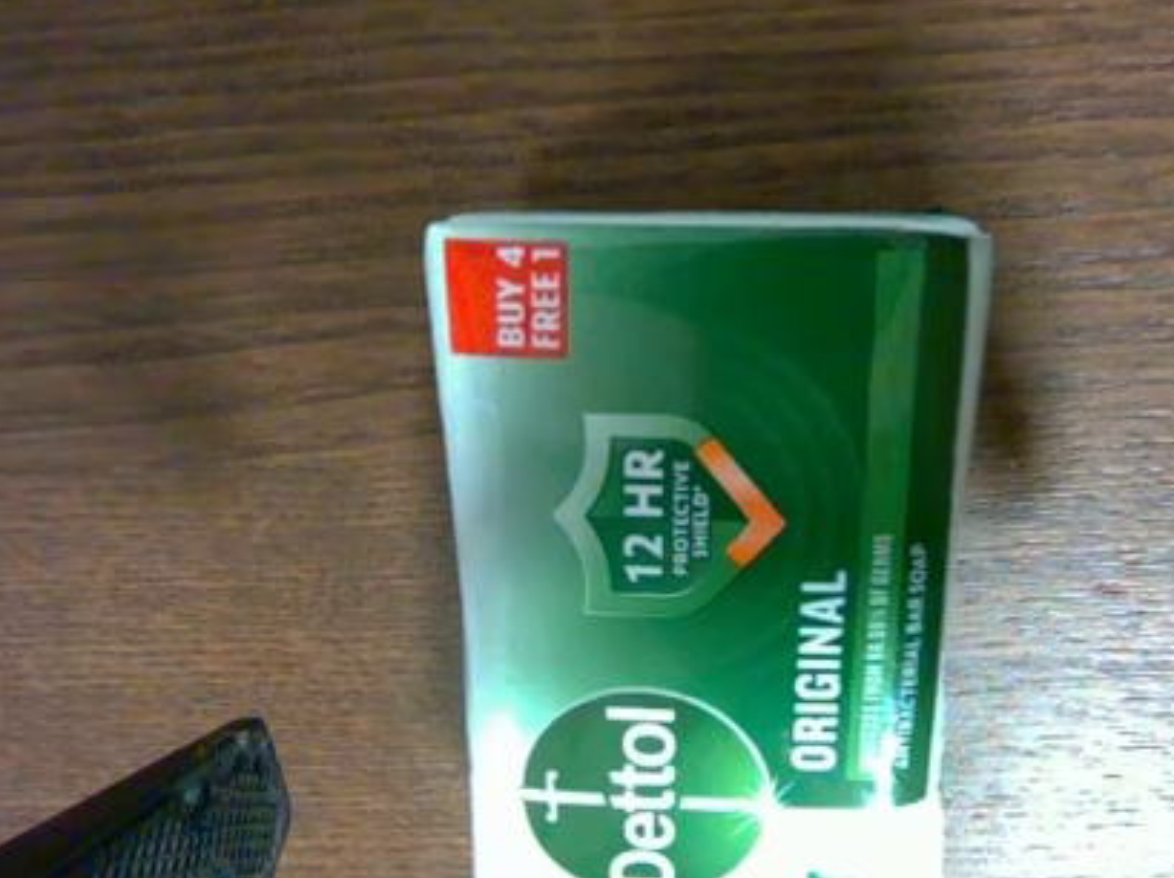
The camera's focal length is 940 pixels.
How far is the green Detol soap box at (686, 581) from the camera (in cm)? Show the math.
True size ≈ 5.1 cm
Edge pixels: (460, 581), (948, 581)
Apparent size = 948 - 460 = 488 px
Depth = focal length * true size / apparent size = 940 * 5.1 / 488 = 9.8 cm
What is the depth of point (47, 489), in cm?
12.7
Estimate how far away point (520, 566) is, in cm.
9.6
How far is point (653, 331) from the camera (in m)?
0.090
